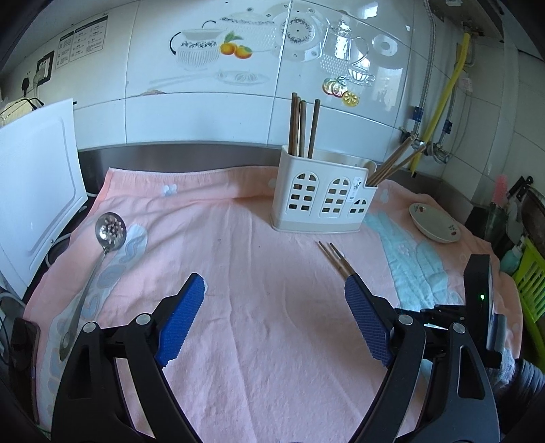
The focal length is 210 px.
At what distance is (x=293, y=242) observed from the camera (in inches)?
14.33

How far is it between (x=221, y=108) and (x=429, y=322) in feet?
1.680

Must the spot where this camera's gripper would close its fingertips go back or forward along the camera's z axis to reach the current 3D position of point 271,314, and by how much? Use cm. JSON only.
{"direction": "forward", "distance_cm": 11.2}

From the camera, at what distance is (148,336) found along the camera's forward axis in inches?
2.45

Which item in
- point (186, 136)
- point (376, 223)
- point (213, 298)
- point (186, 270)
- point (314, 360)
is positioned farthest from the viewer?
point (376, 223)

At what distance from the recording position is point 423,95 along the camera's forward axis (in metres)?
0.372

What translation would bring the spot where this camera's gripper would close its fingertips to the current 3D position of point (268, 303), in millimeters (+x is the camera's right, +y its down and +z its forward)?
(-8, 72, 124)

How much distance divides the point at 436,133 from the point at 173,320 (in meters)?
0.725

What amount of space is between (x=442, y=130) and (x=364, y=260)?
1.649ft

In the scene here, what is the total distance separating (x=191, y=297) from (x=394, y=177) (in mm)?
598

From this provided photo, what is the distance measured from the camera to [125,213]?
0.334 m

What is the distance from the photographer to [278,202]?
14.27 inches

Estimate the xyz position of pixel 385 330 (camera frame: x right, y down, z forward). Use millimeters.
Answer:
(45, 44, 68)

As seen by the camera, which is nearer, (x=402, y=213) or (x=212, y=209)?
(x=212, y=209)

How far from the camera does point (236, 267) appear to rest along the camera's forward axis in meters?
0.295

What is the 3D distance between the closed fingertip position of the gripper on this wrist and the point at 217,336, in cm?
13.7

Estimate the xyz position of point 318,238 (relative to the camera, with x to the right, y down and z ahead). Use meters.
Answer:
(0.083, 0.033, 0.386)

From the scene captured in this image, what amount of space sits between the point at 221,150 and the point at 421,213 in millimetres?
586

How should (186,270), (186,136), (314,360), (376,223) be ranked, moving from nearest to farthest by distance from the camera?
1. (314,360)
2. (186,270)
3. (186,136)
4. (376,223)

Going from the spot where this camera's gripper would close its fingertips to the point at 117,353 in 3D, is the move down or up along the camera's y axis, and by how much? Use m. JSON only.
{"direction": "down", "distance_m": 0.022}

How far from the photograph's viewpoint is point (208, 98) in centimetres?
36.0

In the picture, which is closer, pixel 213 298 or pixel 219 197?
pixel 213 298

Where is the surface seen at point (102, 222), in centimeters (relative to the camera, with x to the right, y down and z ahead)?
(-28.4, 0.3, 25.9)

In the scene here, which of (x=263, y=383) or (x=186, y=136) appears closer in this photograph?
(x=263, y=383)

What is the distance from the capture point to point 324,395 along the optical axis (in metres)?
0.160

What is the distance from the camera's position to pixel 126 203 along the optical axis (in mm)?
356

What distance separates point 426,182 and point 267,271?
613 mm
